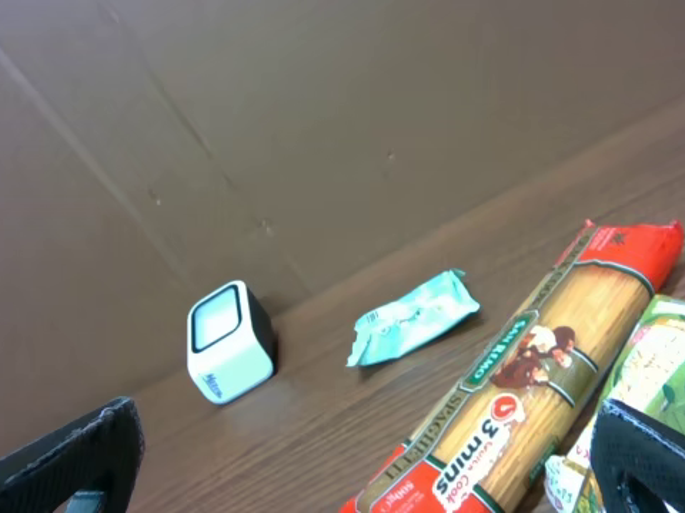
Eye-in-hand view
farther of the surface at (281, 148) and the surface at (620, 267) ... The surface at (281, 148).
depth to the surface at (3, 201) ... 65.1 cm.
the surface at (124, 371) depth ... 75.6 cm.
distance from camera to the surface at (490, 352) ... 32.5 cm.
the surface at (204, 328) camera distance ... 58.0 cm.
